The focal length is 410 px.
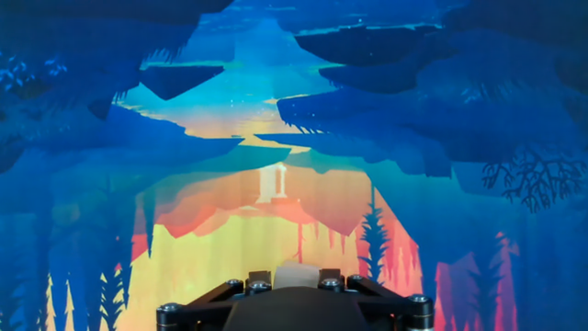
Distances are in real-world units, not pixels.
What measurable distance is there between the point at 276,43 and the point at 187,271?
19.5 centimetres

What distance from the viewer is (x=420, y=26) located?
0.33 metres

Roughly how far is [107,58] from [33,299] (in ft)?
0.67

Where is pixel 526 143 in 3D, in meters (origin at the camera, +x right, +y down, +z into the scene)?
(0.179, -0.021, 0.326)

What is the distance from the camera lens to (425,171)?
1.074 ft

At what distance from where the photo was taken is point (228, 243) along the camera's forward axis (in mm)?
330

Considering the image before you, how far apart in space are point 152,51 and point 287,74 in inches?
4.38

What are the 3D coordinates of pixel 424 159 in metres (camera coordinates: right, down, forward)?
(0.100, -0.009, 0.328)

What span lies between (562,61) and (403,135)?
13.8 centimetres

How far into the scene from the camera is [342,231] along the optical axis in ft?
1.08

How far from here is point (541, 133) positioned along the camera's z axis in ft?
1.07

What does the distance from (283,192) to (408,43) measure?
0.509 feet

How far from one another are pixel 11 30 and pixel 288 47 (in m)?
0.23

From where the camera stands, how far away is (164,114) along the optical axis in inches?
13.21

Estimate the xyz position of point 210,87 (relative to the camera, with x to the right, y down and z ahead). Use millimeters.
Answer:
(-70, -67, 335)

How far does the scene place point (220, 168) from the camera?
332 millimetres

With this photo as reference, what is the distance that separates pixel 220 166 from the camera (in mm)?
333

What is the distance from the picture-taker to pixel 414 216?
32.6 cm
